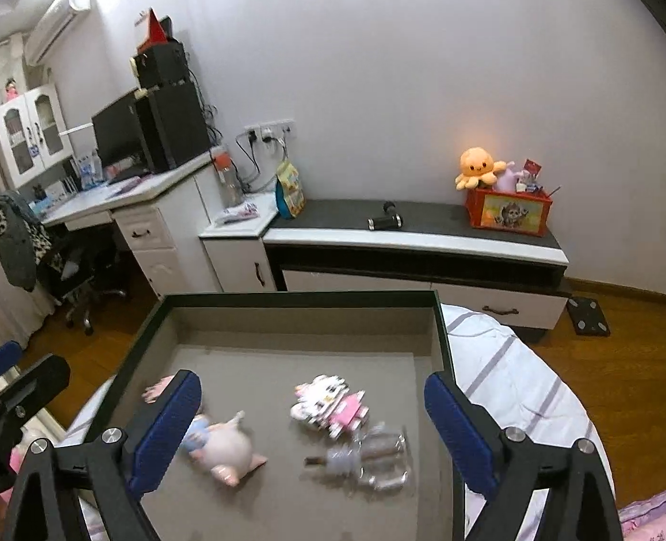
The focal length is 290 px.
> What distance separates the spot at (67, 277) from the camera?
117.3 cm
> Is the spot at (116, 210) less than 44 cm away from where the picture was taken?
No
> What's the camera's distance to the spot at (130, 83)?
111.1 cm
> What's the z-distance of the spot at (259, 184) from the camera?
135.5 cm
